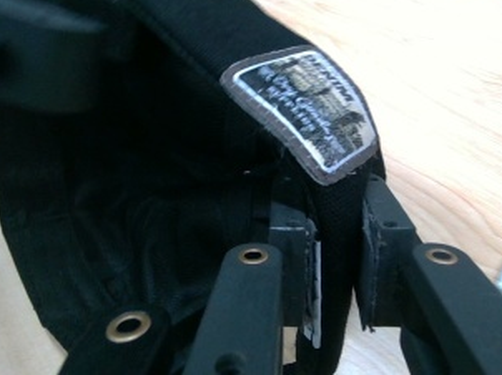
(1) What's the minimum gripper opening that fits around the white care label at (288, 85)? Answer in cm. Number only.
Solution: 3.5
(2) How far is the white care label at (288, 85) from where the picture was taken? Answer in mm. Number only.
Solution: 84
